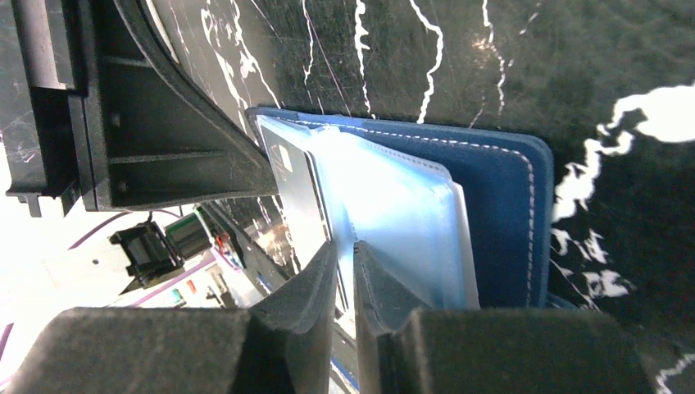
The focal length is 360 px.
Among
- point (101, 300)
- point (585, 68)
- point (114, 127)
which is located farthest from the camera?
point (101, 300)

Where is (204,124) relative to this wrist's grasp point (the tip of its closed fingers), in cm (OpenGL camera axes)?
(-6.3, 5.4, -1.1)

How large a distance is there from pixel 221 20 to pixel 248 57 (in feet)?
0.080

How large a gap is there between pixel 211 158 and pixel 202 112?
22mm

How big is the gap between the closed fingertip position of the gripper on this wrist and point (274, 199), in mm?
106

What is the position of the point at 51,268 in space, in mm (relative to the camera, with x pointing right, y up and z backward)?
(-324, -73, -383)

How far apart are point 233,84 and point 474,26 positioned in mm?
156

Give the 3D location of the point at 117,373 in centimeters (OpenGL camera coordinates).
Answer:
(-2.0, -1.5, -3.0)

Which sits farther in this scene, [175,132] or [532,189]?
[175,132]

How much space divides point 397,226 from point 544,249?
43mm

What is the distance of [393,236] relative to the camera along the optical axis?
0.383 feet

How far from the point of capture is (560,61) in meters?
0.063

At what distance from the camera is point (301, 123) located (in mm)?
146

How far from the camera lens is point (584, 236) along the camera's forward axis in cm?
7.5

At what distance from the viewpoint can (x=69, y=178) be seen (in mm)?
135

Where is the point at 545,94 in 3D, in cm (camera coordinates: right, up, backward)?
(3.8, 2.0, -6.8)

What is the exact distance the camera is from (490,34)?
7.1 cm

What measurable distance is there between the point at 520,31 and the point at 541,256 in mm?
50

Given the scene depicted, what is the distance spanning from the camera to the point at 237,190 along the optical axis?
0.592 ft

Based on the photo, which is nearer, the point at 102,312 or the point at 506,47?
the point at 102,312

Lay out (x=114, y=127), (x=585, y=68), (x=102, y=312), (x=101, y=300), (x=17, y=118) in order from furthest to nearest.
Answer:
(x=101, y=300) > (x=114, y=127) > (x=17, y=118) > (x=585, y=68) > (x=102, y=312)

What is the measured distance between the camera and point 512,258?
91 millimetres

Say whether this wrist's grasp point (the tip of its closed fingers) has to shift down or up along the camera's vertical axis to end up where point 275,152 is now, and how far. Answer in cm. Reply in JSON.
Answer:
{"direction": "up", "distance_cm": 4.2}

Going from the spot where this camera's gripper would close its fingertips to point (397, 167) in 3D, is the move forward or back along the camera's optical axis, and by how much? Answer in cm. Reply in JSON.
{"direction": "back", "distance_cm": 4.6}

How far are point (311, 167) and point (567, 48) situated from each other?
0.308ft

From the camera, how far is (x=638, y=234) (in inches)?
2.63

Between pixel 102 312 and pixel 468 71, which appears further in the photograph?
pixel 468 71
